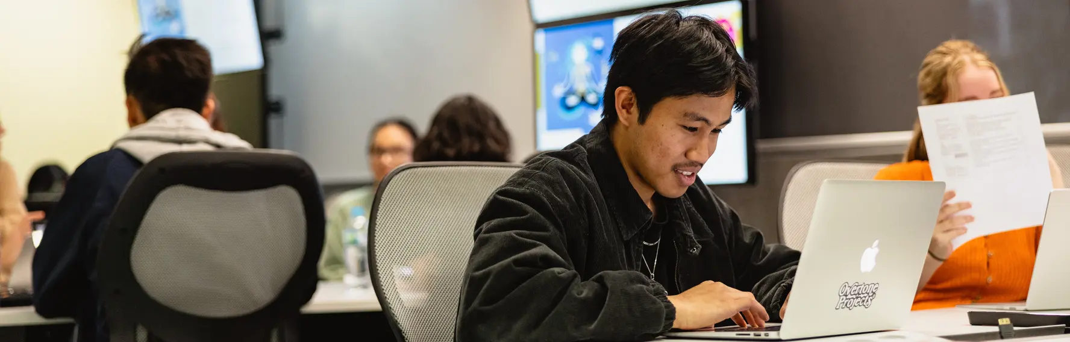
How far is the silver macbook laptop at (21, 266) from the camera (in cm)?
225.8
